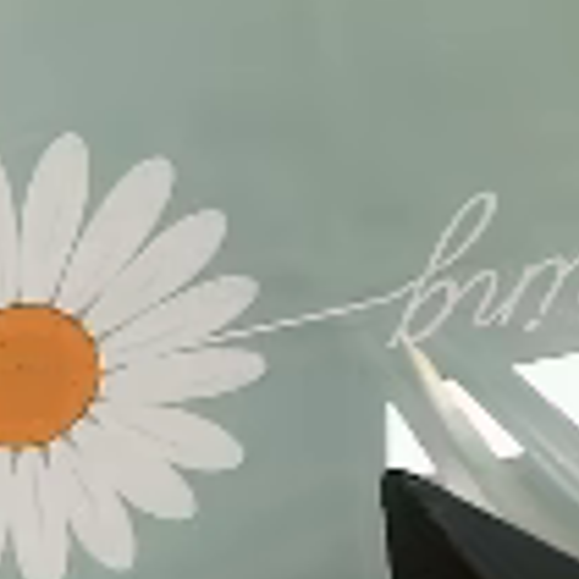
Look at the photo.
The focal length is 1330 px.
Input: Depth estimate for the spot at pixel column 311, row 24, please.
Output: around 0.300 metres
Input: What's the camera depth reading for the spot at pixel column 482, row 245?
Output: around 0.335 metres
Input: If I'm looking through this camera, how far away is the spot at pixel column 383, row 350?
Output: around 0.337 metres
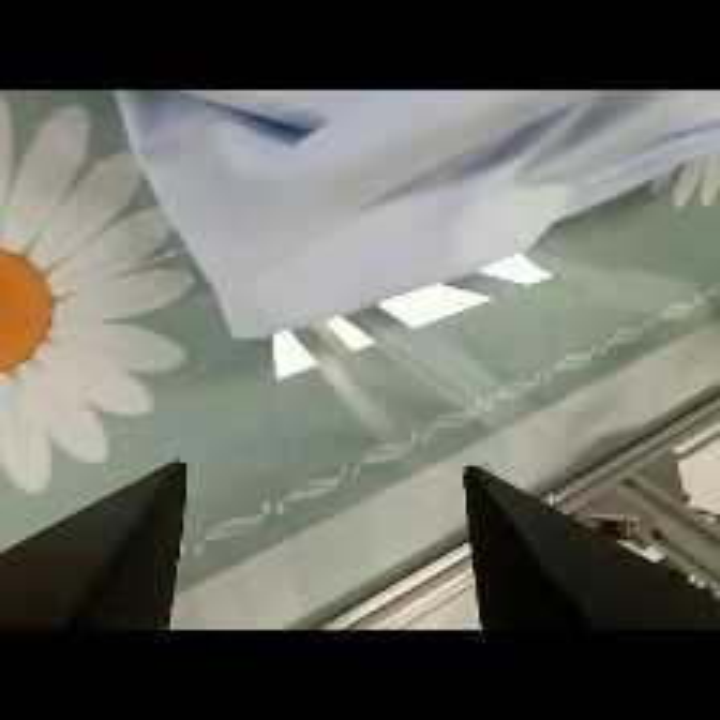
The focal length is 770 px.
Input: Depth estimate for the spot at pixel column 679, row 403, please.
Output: around 0.426 metres
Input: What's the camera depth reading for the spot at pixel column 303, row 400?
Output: around 0.280 metres
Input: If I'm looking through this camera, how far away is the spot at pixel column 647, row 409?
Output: around 0.412 metres
